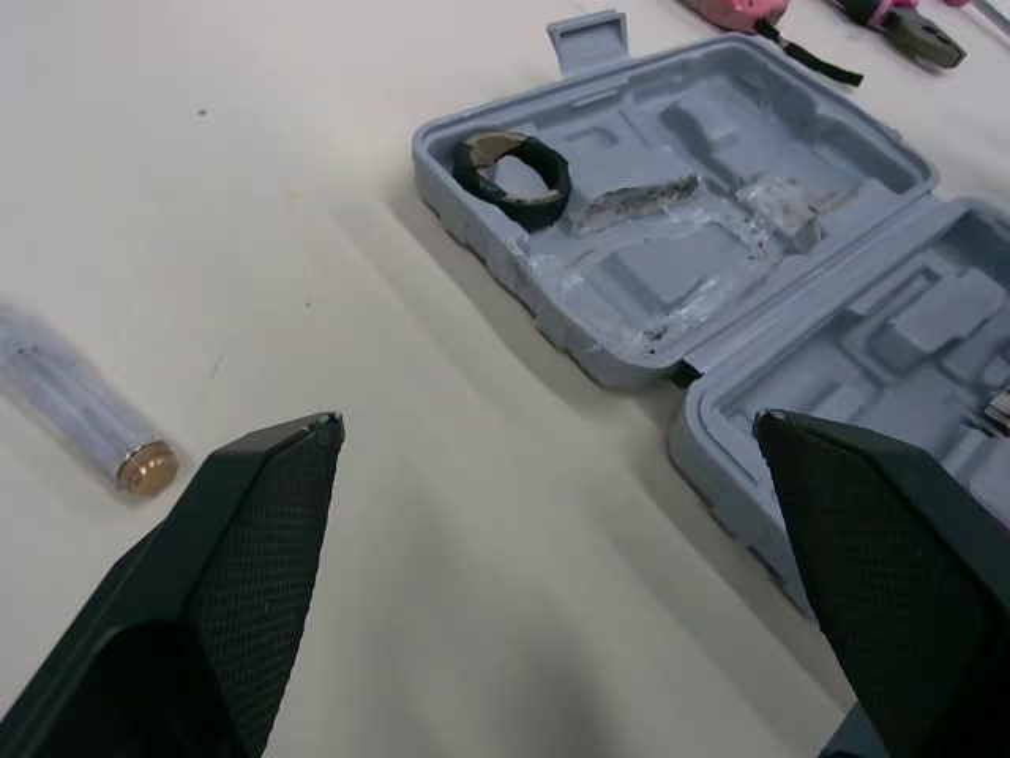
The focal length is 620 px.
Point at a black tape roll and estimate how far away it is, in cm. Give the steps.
Location: (475, 153)
Opposite edges: (464, 140), (564, 206)
Size in pixels = √((564 − 464)² + (206 − 140)²) = 120 px
Actual size ≈ 4.3 cm
Depth = focal length × actual size ÷ size in pixels = 620 × 4.3 ÷ 120 = 22.2 cm
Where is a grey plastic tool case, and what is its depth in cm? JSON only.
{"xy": [751, 240], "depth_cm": 23.3}
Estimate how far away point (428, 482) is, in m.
0.163
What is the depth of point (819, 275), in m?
0.217
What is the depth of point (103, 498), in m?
0.145
